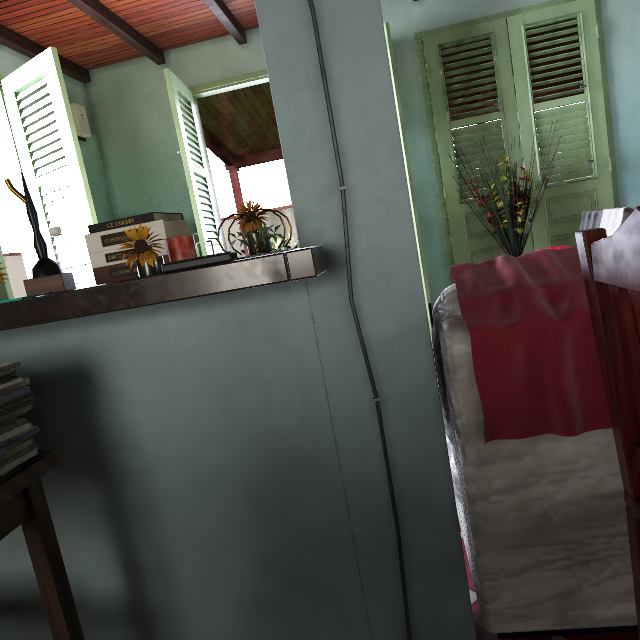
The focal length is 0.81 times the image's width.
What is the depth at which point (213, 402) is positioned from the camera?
3.897ft

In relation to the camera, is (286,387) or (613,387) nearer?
(613,387)

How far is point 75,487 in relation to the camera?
1.273 metres

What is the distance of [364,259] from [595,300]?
0.441m

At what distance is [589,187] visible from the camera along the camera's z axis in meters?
3.769

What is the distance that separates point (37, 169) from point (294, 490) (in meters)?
2.931

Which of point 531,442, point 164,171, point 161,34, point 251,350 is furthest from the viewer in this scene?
point 164,171

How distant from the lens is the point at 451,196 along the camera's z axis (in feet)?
12.810

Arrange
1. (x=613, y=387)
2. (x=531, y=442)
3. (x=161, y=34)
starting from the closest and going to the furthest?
(x=613, y=387), (x=531, y=442), (x=161, y=34)

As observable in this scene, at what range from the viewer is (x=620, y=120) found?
3.714 meters

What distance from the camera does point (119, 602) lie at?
51.68 inches

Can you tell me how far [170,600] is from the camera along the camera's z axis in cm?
129.2

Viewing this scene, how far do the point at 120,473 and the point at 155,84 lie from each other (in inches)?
145.40

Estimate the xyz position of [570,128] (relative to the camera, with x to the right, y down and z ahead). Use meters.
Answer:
(1.774, -1.356, 3.724)

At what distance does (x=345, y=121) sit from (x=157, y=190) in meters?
3.534

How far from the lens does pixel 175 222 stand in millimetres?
1270

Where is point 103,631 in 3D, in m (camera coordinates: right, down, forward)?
(-0.549, 0.790, 1.334)

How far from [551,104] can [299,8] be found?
3295 mm

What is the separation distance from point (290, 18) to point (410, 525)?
109.0 cm

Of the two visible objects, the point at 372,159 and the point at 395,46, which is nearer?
the point at 372,159

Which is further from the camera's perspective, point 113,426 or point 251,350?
point 113,426

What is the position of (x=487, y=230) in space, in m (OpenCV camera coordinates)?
(1.247, -0.666, 3.916)

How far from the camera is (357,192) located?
106.8cm
